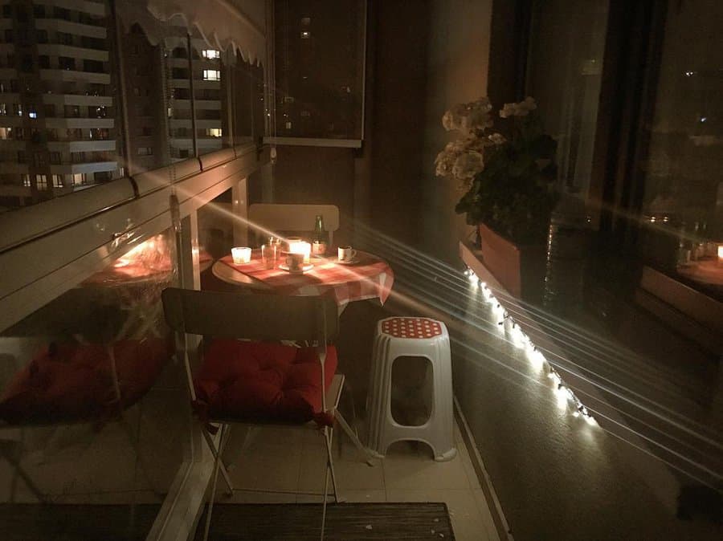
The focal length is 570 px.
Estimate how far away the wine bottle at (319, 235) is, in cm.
331.2
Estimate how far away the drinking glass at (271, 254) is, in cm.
286.3
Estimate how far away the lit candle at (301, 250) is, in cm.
296.9
